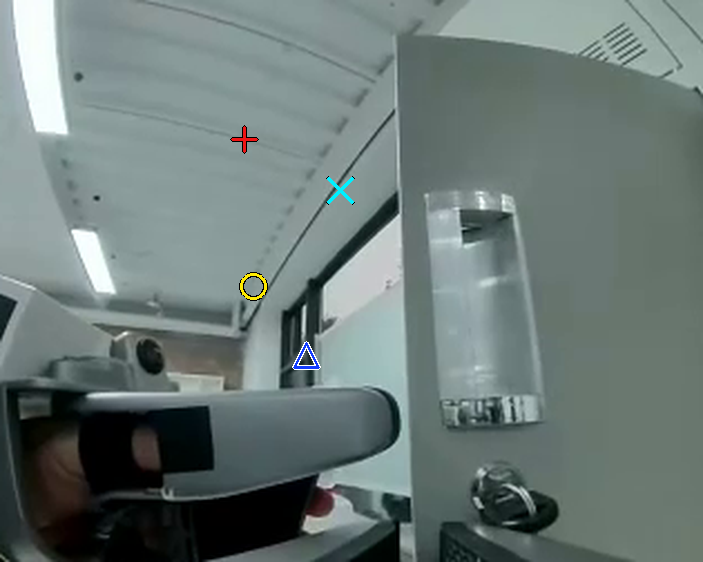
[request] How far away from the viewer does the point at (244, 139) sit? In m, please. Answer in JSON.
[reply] {"value_m": 2.11}
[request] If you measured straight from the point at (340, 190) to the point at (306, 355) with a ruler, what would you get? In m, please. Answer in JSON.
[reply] {"value_m": 1.52}
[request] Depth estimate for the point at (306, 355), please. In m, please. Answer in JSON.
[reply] {"value_m": 3.02}
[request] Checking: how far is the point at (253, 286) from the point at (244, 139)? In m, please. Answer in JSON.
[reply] {"value_m": 1.94}
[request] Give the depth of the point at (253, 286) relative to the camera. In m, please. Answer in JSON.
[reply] {"value_m": 3.77}
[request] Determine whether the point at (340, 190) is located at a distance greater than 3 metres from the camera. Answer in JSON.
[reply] {"value": false}
